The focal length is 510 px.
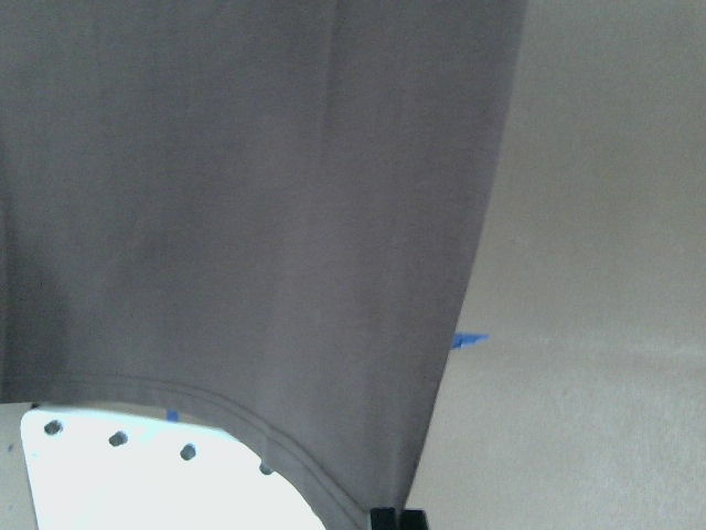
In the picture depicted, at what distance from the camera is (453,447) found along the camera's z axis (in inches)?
11.77

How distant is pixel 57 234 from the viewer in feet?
0.967

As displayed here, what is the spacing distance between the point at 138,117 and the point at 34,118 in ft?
0.210

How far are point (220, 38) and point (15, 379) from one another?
23.4 centimetres

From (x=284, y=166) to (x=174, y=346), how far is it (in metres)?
0.118

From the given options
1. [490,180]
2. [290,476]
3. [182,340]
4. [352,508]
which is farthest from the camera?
[182,340]

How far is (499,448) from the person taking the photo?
0.954 feet

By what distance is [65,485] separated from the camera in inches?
13.44

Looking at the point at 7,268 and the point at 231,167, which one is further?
the point at 7,268

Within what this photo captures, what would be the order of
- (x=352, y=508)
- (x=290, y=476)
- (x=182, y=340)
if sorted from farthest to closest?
1. (x=182, y=340)
2. (x=290, y=476)
3. (x=352, y=508)

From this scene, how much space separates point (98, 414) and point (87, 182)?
14.7cm

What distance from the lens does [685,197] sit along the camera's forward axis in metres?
0.241

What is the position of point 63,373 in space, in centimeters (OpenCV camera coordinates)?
(-17.2, 6.5, 30.2)

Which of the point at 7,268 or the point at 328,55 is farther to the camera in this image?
the point at 7,268

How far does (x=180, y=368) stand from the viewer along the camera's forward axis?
11.24 inches

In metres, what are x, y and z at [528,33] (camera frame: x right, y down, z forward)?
(0.085, -0.112, 0.249)

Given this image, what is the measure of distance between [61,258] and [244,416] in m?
0.142

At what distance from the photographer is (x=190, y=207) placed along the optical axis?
282 millimetres

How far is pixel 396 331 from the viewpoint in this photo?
247mm

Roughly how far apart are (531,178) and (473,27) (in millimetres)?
81

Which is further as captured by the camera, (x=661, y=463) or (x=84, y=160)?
(x=84, y=160)

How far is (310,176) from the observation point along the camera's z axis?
26.4 centimetres

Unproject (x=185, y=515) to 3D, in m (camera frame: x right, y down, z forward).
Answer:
(-0.105, 0.157, 0.318)
